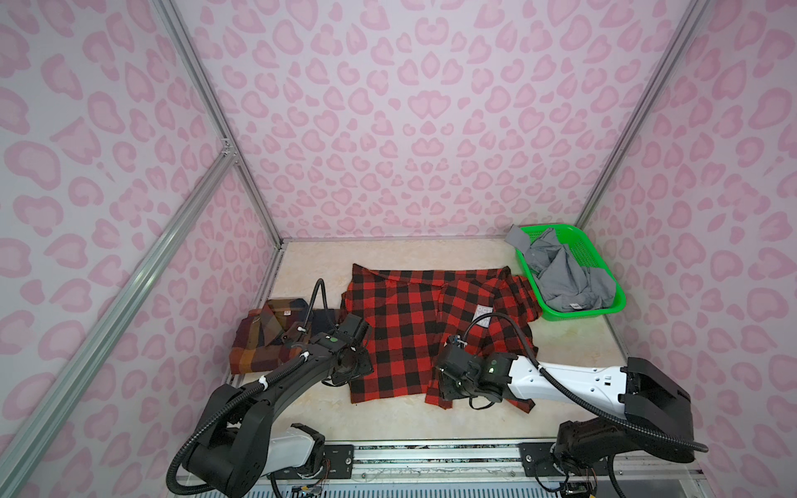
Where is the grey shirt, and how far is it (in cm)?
(568, 285), 104.0 cm
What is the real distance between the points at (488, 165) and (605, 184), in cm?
39.9
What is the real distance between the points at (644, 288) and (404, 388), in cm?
76.0
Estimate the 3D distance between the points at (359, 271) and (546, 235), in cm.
68.7
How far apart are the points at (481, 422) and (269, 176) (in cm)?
99.7
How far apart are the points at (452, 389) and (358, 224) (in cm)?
72.4
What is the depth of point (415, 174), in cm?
105.4
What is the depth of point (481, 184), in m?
1.081
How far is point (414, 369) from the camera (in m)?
0.895
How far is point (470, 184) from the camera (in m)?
1.083
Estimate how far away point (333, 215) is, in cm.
117.7
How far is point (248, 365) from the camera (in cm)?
87.1
